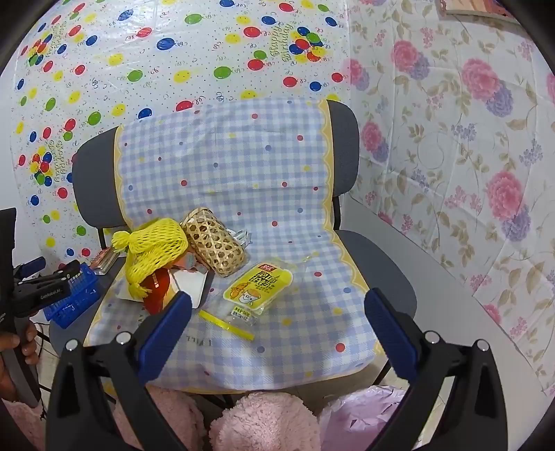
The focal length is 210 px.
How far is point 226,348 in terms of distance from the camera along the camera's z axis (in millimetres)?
286

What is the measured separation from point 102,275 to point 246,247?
40.7 cm

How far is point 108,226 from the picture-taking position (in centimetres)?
48.9

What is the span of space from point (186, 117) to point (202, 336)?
478 millimetres

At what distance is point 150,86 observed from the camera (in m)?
0.430

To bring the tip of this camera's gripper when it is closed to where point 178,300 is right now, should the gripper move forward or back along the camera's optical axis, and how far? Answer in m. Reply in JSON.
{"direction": "back", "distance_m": 0.037}

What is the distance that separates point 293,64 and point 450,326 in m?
0.968

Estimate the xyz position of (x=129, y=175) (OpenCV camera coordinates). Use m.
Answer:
(-0.380, -0.151, 0.442)

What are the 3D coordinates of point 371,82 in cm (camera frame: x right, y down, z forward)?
(32.2, -51.7, 54.0)

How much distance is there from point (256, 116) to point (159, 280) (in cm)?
42.9

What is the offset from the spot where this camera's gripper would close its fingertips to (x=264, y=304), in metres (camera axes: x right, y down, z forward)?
(-0.021, 0.074, 0.194)

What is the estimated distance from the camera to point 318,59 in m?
0.545

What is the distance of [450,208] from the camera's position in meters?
0.425

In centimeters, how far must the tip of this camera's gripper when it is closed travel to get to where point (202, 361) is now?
23.2

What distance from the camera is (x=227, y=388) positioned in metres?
0.260

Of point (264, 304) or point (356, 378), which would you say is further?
point (356, 378)

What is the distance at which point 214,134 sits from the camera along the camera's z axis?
454mm

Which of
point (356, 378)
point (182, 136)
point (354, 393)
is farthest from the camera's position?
point (356, 378)

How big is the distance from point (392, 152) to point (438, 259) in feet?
1.179

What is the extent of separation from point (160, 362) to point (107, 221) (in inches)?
23.82

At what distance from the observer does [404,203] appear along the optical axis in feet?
1.924

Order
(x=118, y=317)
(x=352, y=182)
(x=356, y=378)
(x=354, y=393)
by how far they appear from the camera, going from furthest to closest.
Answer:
(x=356, y=378)
(x=352, y=182)
(x=354, y=393)
(x=118, y=317)

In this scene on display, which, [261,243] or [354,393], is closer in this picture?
[354,393]

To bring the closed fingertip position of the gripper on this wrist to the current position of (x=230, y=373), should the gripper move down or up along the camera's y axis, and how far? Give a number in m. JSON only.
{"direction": "down", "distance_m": 0.168}

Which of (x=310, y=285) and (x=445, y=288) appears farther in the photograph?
(x=445, y=288)

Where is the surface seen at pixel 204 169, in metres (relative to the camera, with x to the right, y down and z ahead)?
(-0.174, -0.155, 0.476)

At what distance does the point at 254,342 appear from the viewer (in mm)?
297
